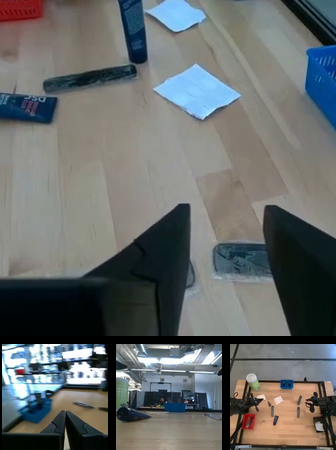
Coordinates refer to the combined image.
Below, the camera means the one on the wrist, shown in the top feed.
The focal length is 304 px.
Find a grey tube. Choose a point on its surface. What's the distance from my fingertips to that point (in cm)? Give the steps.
Where the fingertips would meet: at (231, 218), depth ≈ 10.9 cm
Grey tube: at (7, 106), depth ≈ 35.9 cm
Ahead = object depth - fingertip depth = 35.9 - 10.9 = 25.0 cm
Right of the fingertips ≈ -24.3 cm
Down from the fingertips ≈ -9.0 cm
Total distance = √(ahead² + right² + down²) = √(25.0² + (-24.3)² + (-9.0)²) = 36.0 cm
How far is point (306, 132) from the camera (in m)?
0.38
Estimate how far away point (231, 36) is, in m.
0.51
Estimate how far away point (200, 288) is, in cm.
26.6
